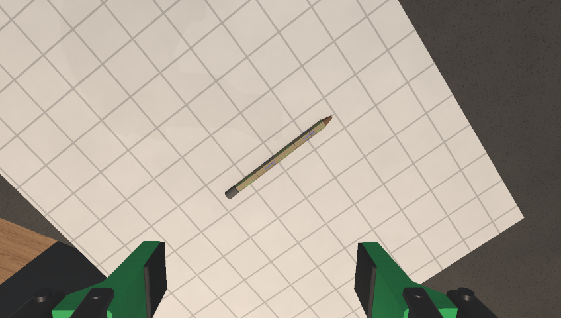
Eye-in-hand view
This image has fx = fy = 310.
**Question:** how far is the hand from the pencil at the finger tips
In cm, please. A rough figure will do.
**Answer:** Approx. 20 centimetres

**Question:** Robot self-check: advance 37 centimetres in gripper direction; still short of point (378,205)?
**Answer:** No

**Question:** Looking at this photo, what's the depth of point (98,142)? In cm, please. A rough figure will do.
**Answer:** Approx. 32 centimetres

**Question:** How far sideways must you move the gripper to be aligned with point (98,142)? In cm, please. A rough figure will do.
**Answer:** 17 centimetres to the left

**Question:** From the jaws, how far left or right is point (378,205)? In cm, please. A rough figure will do.
**Answer:** 13 centimetres to the right

**Question:** In the left-right direction, how far is point (521,14) from the fingers? In cm, please. A rough figure will do.
**Answer:** 26 centimetres to the right

